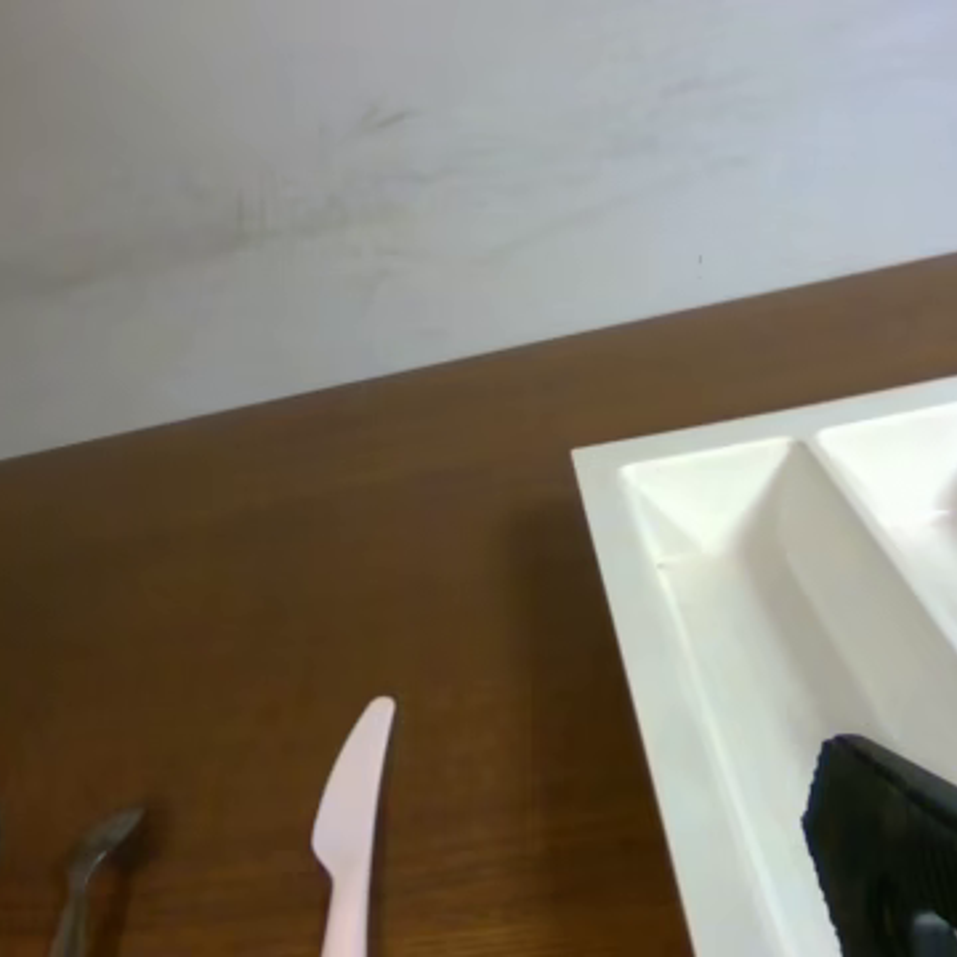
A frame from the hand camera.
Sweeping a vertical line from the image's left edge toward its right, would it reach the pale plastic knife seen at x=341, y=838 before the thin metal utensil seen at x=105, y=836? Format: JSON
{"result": "no"}
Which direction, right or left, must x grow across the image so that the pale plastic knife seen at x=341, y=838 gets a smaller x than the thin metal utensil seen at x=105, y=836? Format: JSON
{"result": "left"}
